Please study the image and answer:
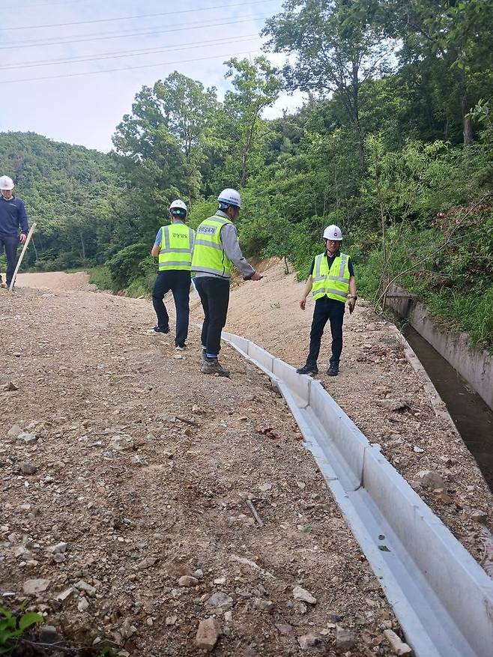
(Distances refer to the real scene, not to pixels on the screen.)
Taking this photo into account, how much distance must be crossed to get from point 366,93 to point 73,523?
941 inches

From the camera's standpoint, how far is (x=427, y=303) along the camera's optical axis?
9805 millimetres

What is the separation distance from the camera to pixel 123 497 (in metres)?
2.62

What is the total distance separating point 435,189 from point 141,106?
32.5 meters

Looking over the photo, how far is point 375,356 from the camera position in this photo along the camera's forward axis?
666cm

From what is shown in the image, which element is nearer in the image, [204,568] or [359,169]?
[204,568]

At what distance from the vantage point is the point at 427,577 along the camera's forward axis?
2219 millimetres

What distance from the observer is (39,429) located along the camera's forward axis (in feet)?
10.8

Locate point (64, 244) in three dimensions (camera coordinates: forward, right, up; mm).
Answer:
(60938, -24133, 11146)

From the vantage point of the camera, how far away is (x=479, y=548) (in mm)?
2658

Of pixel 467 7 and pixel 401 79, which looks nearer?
pixel 467 7

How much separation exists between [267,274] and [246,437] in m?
13.8

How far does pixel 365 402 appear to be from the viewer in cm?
486

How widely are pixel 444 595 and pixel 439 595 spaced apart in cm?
5

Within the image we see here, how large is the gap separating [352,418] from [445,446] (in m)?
0.85

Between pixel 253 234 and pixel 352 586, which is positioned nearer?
pixel 352 586

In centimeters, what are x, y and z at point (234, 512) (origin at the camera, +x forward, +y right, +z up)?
(270, -7, -108)

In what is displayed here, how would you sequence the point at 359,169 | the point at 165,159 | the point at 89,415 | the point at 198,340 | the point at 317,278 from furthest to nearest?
the point at 165,159 → the point at 359,169 → the point at 198,340 → the point at 317,278 → the point at 89,415

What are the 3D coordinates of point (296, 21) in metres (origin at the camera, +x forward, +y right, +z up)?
(20.91, 2.27, 14.00)

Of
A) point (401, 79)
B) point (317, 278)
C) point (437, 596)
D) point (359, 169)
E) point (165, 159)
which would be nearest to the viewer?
point (437, 596)

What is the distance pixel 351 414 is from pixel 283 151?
100 ft

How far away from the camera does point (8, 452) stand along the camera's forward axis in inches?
115

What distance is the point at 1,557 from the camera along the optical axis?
1970mm
